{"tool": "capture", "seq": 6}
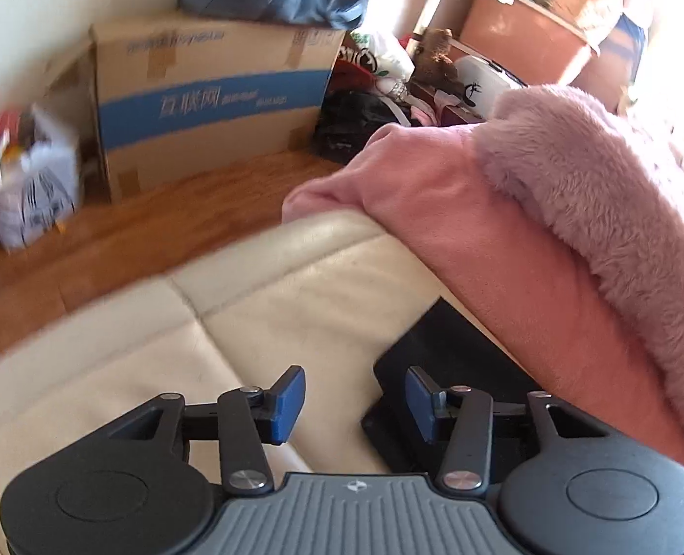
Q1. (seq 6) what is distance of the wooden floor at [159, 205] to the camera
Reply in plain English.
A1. Roughly 0.811 m.

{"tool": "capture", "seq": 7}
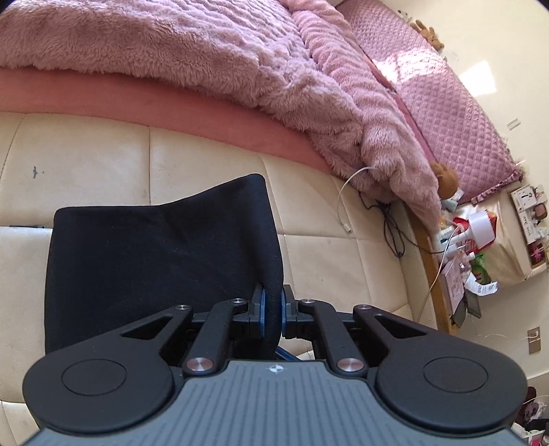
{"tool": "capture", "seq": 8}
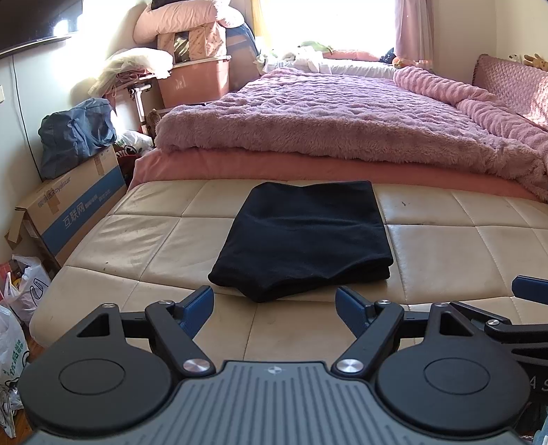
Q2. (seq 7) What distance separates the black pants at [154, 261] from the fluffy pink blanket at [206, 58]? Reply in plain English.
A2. roughly 0.308 m

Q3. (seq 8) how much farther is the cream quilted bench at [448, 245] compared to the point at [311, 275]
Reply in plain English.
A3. By about 0.061 m.

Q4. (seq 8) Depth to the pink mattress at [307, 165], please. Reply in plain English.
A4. Depth: 0.608 m.

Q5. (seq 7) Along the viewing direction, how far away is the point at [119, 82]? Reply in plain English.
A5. About 0.273 m.

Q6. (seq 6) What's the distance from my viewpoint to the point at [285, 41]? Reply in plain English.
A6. About 0.745 m.

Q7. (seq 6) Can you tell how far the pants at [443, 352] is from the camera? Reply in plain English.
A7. Roughly 0.211 m from the viewpoint.

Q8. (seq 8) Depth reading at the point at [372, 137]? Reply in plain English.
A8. Depth: 0.582 m.

